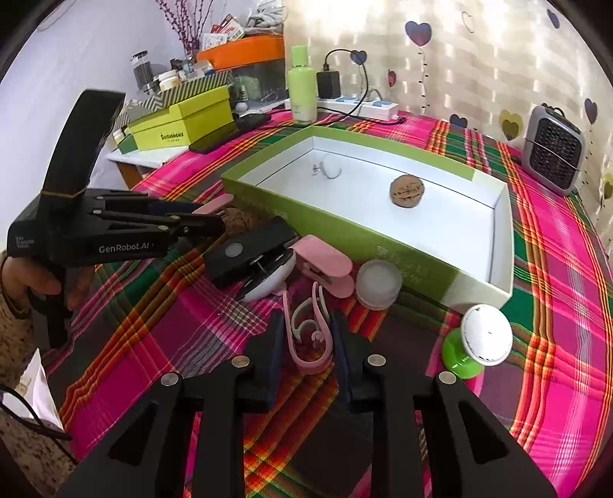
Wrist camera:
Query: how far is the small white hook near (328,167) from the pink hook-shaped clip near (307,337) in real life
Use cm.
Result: 19.5 centimeters
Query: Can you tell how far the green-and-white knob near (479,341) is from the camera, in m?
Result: Close to 0.085 meters.
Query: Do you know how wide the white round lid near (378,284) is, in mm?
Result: It's about 27 millimeters across.
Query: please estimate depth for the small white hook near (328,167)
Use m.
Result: Around 0.252 meters.
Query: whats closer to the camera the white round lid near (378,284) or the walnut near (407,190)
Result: The white round lid is closer.
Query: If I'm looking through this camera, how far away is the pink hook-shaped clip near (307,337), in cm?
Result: About 12.3 centimeters from the camera.
